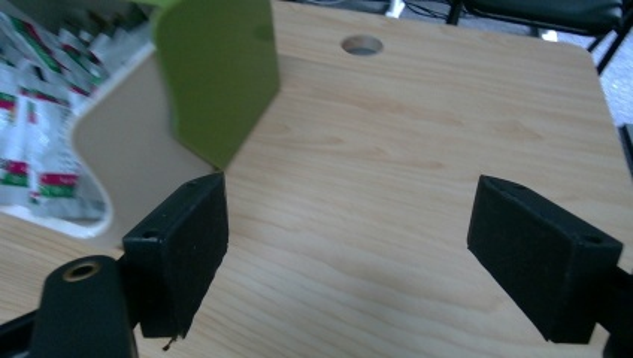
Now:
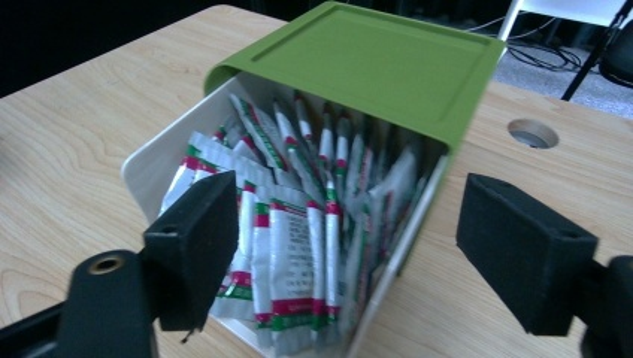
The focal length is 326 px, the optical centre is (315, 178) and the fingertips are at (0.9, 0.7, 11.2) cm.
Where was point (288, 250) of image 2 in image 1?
[60, 135]
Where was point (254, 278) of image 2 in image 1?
[30, 166]
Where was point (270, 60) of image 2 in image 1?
out of view
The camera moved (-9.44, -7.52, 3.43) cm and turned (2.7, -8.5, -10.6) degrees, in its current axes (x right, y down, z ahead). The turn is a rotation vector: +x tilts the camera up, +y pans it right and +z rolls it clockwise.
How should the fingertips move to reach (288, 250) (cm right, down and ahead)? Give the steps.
Match in image 1: (60, 135)
Lens distortion: small
Corrected for the turn = (60, 135) rotated by (-2.7, 8.5, 10.6) degrees = (141, 116)
Parallax in x = 141 − 288 = -147 px
Pixels from centre = 141 − 315 = -174 px
Depth = (focal length × move right − pixels from centre × move ahead) / parallax = (326 × (-9.44) − (-174) × 3.43) / (-147) = (-3077.44 − (-596.82)) / (-147) = -2480.62 / (-147) = 16.9 cm
Right of the camera = (x − centre x) × depth / focal length = (288 − 315) × 16.9 / 326 = -1.4 cm
Down from the camera = (y − centre y) × depth / focal length = (250 − 178) × 16.9 / 326 = 3.7 cm
Offset = (right, down, depth) − fingertips = (-1.4, 3.7, 16.9) − (0.9, 0.7, 11.2) = (-2.3, 3.0, 5.7) cm
Between the fingers? no
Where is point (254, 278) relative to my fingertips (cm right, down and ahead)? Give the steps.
Match in image 1: (30, 166)
Lens distortion: small
Corrected for the turn = (30, 166) rotated by (-2.7, 8.5, 10.6) degrees = (111, 139)
Parallax in x = 111 − 254 = -143 px
Pixels from centre = 111 − 315 = -204 px
Depth = (focal length × move right − pixels from centre × move ahead) / parallax = (326 × (-9.44) − (-204) × 3.43) / (-143) = (-3077.44 − (-699.72)) / (-143) = -2377.72 / (-143) = 16.6 cm
Right of the camera = (x − centre x) × depth / focal length = (254 − 315) × 16.6 / 326 = -3.1 cm
Down from the camera = (y − centre y) × depth / focal length = (278 − 178) × 16.6 / 326 = 5.1 cm
Offset = (right, down, depth) − fingertips = (-3.1, 5.1, 16.6) − (0.9, 0.7, 11.2) = (-4.0, 4.4, 5.4) cm
Between the fingers? no
